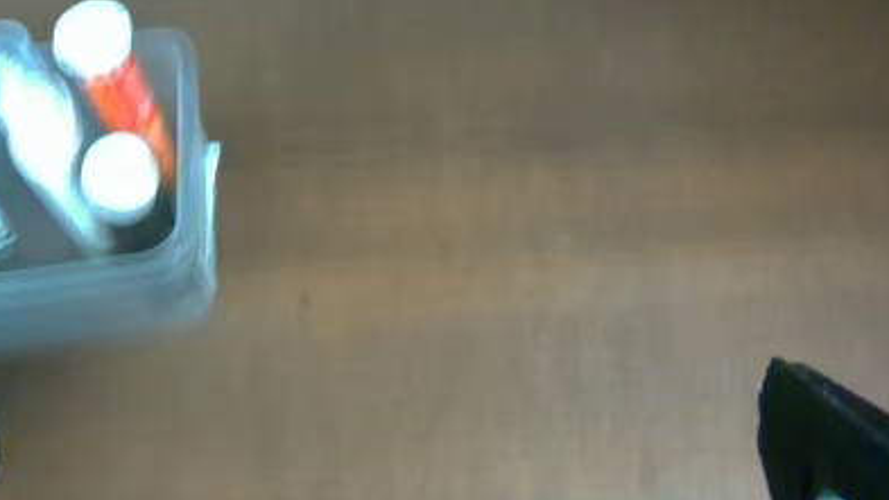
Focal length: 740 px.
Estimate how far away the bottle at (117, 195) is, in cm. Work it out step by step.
True size ~ 3.2 cm
Edge pixels: (91, 206), (160, 179)
Size in pixels = sqrt((160 - 91)**2 + (206 - 179)**2) = 74 px
Depth = focal length * true size / size in pixels = 740 * 3.2 / 74 = 32.0 cm
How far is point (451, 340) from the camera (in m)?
0.39
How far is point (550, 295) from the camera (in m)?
0.40
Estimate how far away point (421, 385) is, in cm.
37.5
